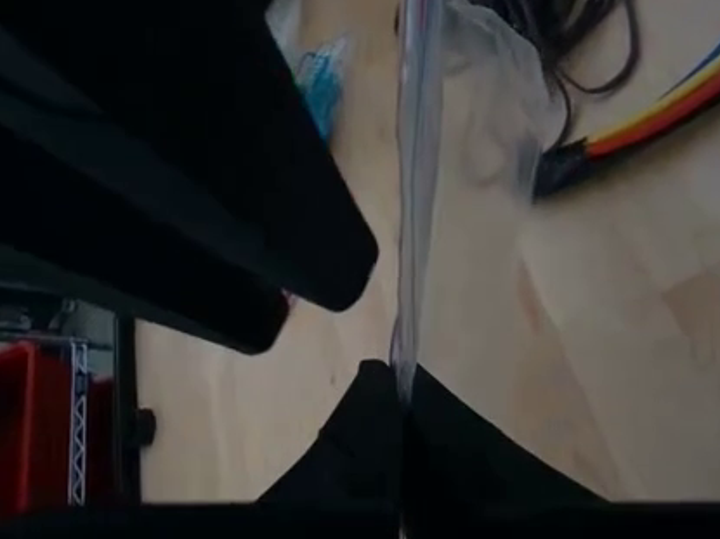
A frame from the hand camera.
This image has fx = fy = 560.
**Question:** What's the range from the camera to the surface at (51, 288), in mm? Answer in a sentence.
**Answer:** The depth of the surface at (51, 288) is 80mm.

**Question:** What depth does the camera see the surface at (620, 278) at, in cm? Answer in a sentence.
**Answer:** From where the picture was taken, the surface at (620, 278) is about 21.5cm away.

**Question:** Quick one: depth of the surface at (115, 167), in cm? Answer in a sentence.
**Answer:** Relative to the camera, the surface at (115, 167) sits at a depth of 5.6cm.

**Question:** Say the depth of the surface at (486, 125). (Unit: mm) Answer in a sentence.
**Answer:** The surface at (486, 125) sits 275mm from the camera.

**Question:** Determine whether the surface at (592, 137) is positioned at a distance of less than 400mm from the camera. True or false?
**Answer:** true

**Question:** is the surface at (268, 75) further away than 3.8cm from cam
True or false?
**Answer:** true

